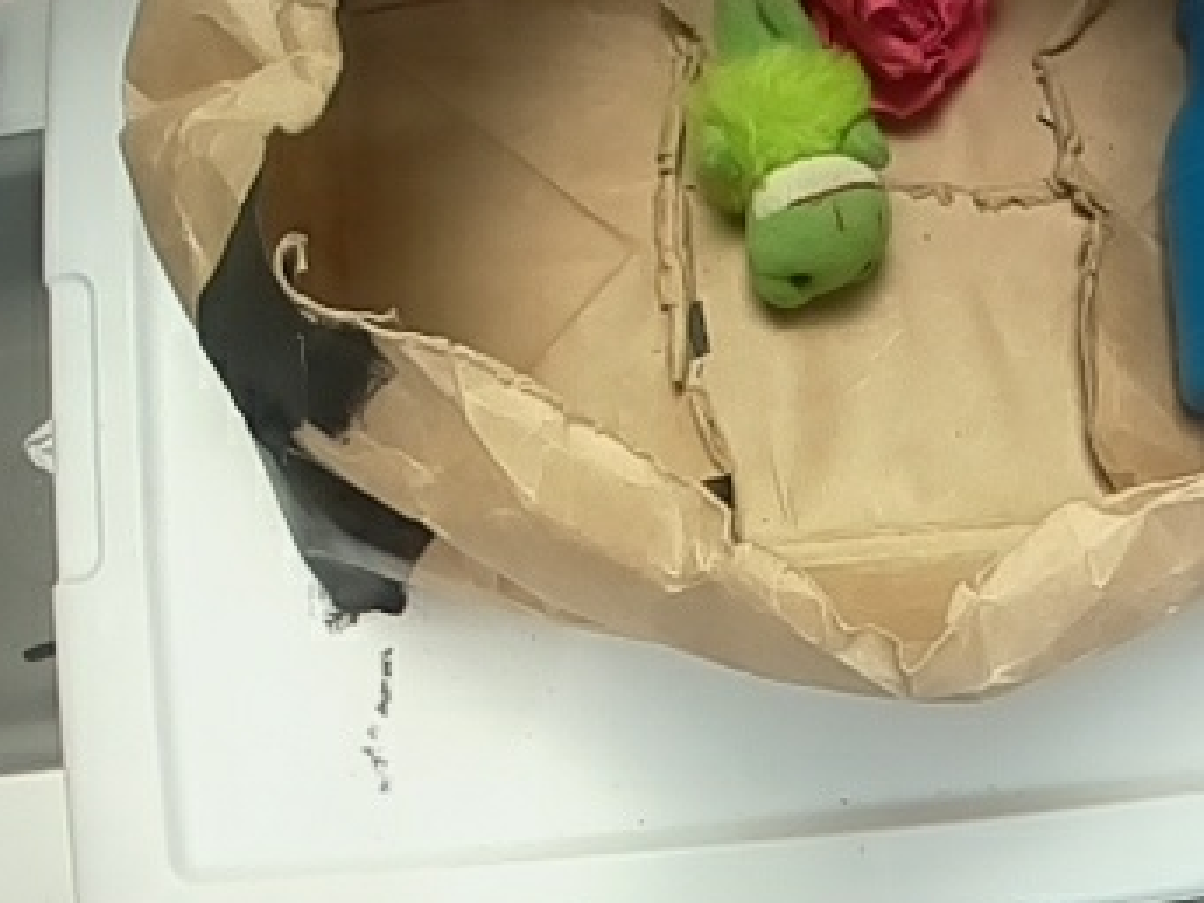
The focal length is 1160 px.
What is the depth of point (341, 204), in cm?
30.4
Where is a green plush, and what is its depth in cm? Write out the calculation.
Position in the image: (789, 141)
Edges: (697, 160), (869, 112)
Size in the image = √((869 − 697)² + (160 − 112)²) = 179 px
Actual size ≈ 4.3 cm
Depth = focal length × actual size / size in the image = 1160 × 4.3 / 179 = 27.9 cm
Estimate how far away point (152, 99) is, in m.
0.208
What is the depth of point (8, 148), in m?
0.326
